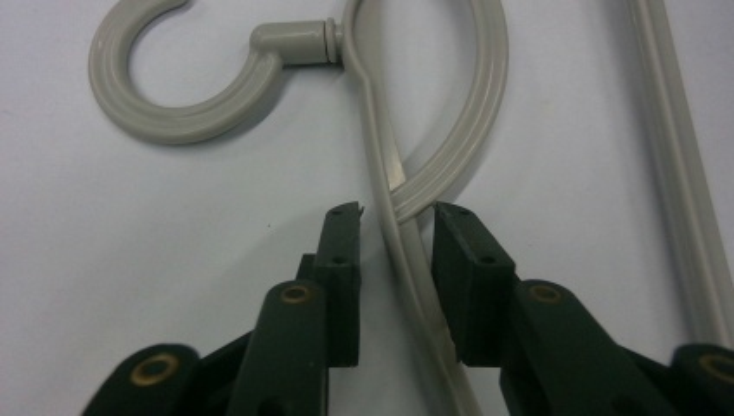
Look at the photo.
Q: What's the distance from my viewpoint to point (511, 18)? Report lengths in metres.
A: 0.136 metres
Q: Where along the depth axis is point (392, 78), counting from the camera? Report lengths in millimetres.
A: 129 millimetres
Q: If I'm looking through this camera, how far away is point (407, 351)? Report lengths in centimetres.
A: 10.7 centimetres
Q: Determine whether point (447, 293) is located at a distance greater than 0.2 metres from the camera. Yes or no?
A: no
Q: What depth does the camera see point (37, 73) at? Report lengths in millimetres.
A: 126 millimetres
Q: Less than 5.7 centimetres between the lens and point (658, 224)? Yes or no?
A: no
